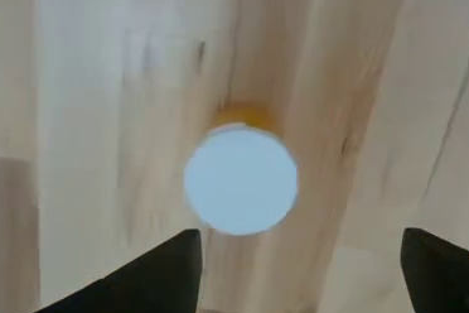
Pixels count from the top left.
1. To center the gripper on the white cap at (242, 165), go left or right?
Left.
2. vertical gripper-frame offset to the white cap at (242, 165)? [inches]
Up 0.2 inches.
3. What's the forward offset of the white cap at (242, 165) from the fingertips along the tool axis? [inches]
2.1 inches.
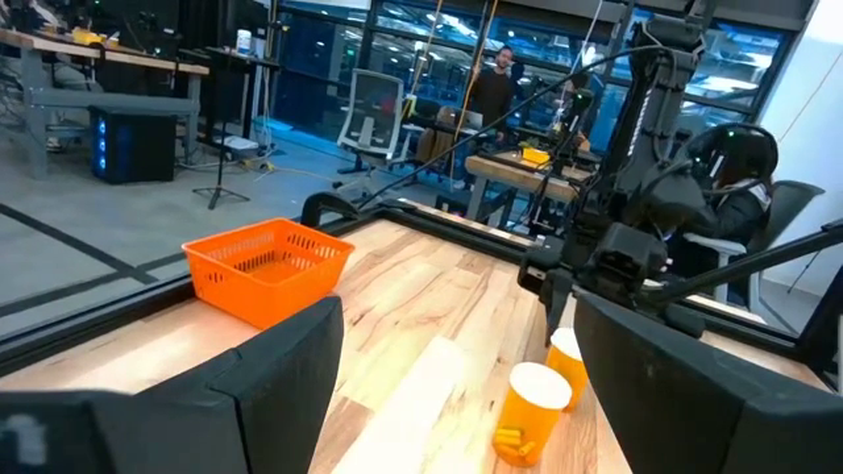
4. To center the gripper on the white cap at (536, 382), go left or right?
Right.
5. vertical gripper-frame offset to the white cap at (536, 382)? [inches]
Down 5.9 inches.
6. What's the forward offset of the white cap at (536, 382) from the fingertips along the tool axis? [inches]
6.5 inches.
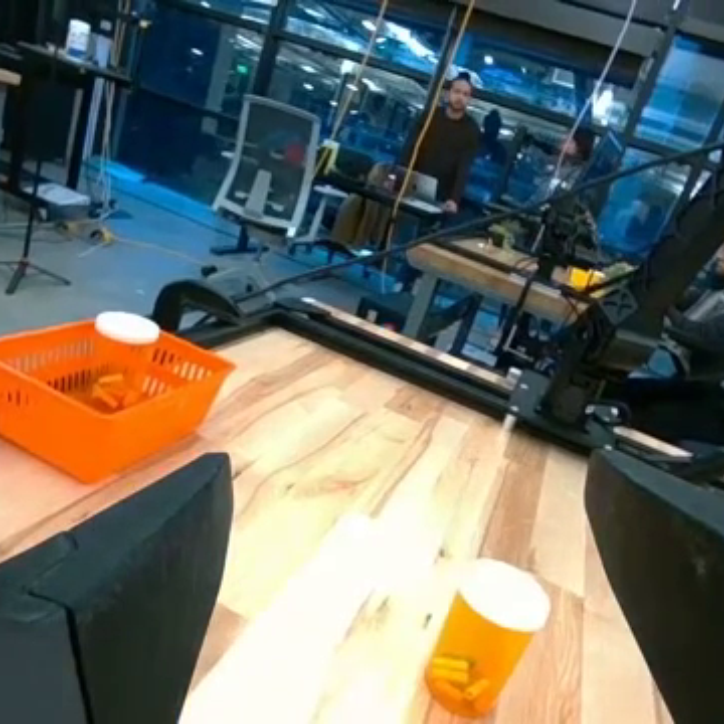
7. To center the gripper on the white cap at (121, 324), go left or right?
Left.
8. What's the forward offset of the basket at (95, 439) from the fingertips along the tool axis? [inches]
9.6 inches.
